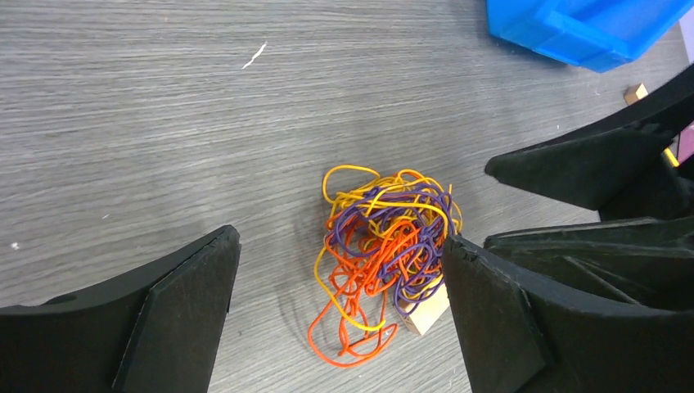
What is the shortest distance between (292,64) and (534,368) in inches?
8.53

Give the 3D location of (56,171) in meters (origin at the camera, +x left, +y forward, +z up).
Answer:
(0.141, 0.170, 0.013)

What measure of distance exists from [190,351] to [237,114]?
0.149 metres

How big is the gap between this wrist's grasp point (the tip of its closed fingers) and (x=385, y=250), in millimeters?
53

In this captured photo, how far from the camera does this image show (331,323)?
0.225 m

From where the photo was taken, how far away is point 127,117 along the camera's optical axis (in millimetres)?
187

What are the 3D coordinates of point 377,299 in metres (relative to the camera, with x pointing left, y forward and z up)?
(-0.021, 0.242, -0.070)

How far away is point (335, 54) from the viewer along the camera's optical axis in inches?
9.87

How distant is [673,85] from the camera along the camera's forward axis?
182mm

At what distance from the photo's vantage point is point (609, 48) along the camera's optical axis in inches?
12.68

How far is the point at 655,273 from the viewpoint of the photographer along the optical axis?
14.8 cm

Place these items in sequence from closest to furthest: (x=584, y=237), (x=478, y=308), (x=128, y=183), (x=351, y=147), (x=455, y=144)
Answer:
(x=478, y=308)
(x=584, y=237)
(x=128, y=183)
(x=351, y=147)
(x=455, y=144)

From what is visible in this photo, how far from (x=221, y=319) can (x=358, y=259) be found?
0.309 ft

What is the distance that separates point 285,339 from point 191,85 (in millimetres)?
159

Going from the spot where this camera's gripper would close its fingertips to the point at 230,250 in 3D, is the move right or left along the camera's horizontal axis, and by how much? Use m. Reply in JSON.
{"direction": "left", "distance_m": 0.042}

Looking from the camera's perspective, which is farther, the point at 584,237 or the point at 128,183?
the point at 128,183

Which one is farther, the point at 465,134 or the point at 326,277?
the point at 465,134

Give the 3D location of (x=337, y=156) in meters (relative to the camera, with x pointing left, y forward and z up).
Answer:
(0.006, 0.242, 0.028)

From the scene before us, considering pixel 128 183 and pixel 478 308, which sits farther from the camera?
pixel 128 183

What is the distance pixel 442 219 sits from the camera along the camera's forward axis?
0.710ft

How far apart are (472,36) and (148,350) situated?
0.341 metres

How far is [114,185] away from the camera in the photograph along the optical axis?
18.1 centimetres

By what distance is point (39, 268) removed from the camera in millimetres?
163

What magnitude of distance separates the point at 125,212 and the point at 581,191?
0.870 feet

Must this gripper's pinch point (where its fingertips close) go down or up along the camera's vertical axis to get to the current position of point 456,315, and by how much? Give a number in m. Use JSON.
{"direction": "down", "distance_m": 0.025}

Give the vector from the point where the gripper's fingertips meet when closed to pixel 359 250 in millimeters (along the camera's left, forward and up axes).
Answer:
(-11, 73, -15)

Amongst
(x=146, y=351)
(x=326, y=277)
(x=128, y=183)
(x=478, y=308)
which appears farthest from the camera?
(x=326, y=277)
